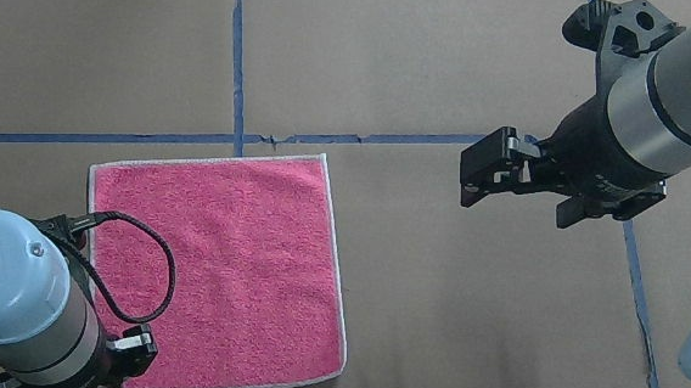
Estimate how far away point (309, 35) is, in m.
0.941
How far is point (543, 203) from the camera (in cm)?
87.5
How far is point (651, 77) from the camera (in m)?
0.523
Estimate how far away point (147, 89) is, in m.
0.920
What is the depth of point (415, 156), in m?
0.891
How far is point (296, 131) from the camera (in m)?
0.899
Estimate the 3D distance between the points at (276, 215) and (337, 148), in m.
0.101
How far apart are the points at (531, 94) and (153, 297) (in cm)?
46.1
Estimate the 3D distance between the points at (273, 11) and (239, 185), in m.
0.220
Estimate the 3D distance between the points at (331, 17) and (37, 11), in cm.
32.8
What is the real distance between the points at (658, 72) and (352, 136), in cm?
40.7
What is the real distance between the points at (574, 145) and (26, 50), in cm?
60.1
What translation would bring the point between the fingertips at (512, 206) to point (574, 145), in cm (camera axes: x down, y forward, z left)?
-3.7, -13.9, -0.1
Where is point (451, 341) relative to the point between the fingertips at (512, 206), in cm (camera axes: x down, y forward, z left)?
12.7, 9.2, 3.1
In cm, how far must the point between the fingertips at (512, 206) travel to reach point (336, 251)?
19.1
